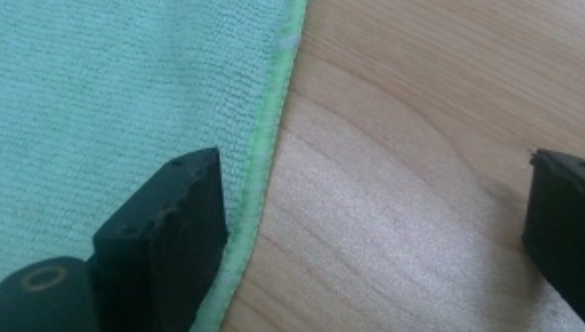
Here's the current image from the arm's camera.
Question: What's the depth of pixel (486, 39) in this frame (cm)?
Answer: 12.3 centimeters

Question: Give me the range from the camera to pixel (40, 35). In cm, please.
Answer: 13.8 centimeters

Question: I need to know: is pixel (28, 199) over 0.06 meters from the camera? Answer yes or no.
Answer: yes

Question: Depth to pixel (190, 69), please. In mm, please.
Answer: 127 millimeters

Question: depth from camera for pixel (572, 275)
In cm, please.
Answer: 7.2 centimeters

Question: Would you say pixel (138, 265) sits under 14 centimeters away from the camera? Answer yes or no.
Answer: yes

